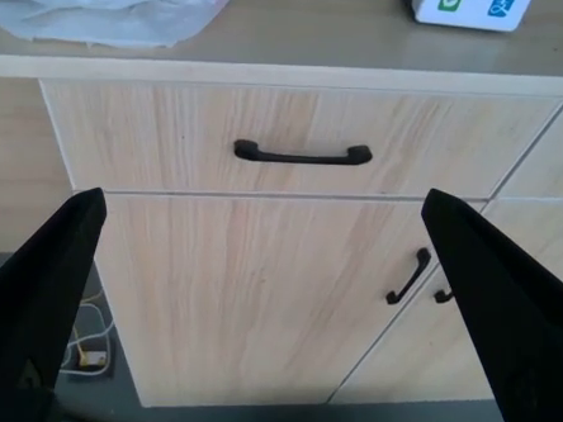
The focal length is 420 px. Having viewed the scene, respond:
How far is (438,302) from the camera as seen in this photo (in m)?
0.66

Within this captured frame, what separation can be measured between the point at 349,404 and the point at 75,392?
698 mm

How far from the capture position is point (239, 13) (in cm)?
37.7

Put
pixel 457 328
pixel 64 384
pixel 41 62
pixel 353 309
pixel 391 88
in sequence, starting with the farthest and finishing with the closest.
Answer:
pixel 64 384 > pixel 457 328 > pixel 353 309 > pixel 391 88 > pixel 41 62

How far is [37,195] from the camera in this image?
106.3 cm

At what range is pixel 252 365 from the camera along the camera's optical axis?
0.82 metres

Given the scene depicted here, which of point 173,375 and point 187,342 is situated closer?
point 187,342

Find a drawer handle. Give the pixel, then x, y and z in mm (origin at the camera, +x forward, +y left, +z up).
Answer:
[302, 160], at (391, -18, 45)

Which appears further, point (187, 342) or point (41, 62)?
point (187, 342)

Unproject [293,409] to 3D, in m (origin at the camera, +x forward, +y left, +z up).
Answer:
(1.070, -0.029, -0.501)

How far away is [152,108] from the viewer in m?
0.35

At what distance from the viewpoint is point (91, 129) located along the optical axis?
0.35 metres

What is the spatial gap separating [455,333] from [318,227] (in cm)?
43.5

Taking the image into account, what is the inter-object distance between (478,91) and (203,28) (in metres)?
0.24

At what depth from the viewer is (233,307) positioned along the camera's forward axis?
628 millimetres

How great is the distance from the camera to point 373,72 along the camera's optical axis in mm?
351

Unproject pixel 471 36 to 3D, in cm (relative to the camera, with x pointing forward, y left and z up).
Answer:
(40.9, -17.1, 15.9)

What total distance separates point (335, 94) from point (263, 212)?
0.515 ft
